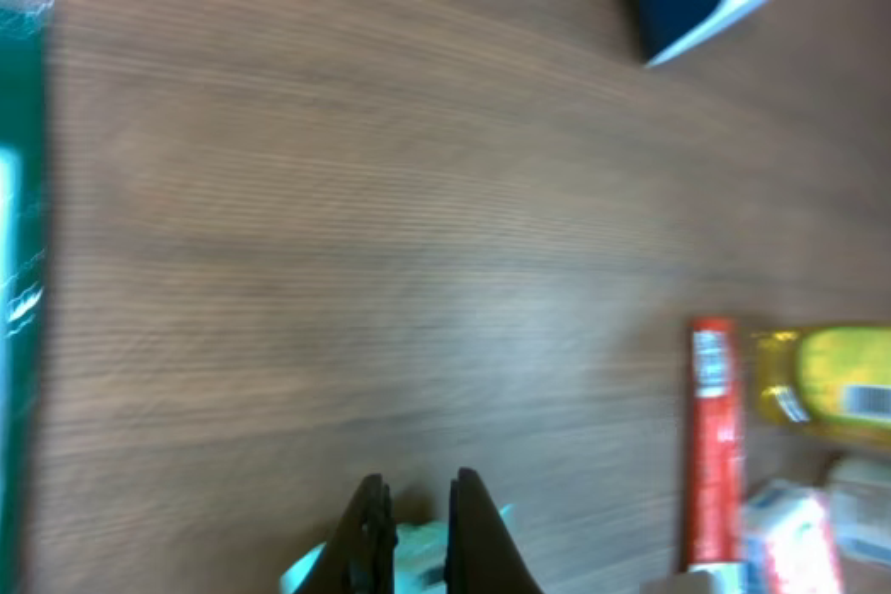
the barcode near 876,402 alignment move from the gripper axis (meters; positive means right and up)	[0.218, -0.084]
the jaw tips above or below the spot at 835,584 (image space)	above
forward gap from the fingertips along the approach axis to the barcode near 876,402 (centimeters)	14.5
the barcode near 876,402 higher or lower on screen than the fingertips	higher
